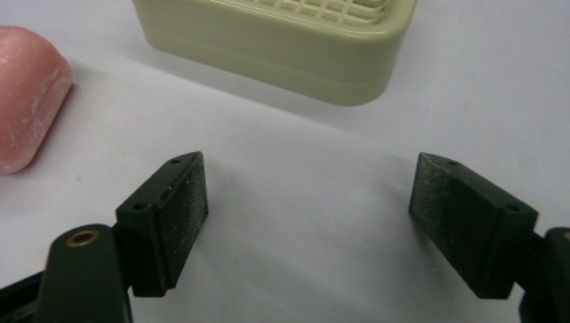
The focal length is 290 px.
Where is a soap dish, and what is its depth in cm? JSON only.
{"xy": [282, 46], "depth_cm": 11.0}
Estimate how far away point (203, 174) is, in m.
0.089
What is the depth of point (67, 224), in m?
0.100
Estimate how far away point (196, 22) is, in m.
0.117
